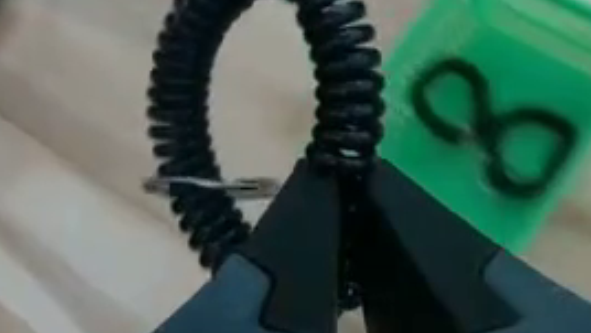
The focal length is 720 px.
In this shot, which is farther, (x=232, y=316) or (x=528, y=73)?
(x=528, y=73)

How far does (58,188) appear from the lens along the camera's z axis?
1.621ft

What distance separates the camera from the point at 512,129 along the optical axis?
41.4 cm

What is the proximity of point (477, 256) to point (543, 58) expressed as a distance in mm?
375

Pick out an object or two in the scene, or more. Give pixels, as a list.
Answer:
- thin metal ring (210, 186)
- black spring keychain (248, 34)

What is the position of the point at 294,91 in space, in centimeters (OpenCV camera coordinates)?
(-0.1, -5.0, 46.7)

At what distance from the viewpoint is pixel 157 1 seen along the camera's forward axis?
1.725 ft

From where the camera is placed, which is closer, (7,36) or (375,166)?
(375,166)

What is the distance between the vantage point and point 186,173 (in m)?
0.12

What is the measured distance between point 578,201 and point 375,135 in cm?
32.3

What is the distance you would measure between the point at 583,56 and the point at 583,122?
1.46 inches

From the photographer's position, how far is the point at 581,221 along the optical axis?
0.39 m

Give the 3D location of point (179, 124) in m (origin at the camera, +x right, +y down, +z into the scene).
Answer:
(-0.019, -0.007, 0.116)

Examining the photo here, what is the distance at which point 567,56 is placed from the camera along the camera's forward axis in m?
0.41

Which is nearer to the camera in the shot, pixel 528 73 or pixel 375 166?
pixel 375 166

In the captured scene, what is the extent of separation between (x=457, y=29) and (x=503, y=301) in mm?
375

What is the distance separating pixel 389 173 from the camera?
102mm

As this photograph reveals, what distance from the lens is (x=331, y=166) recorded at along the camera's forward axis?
102 mm
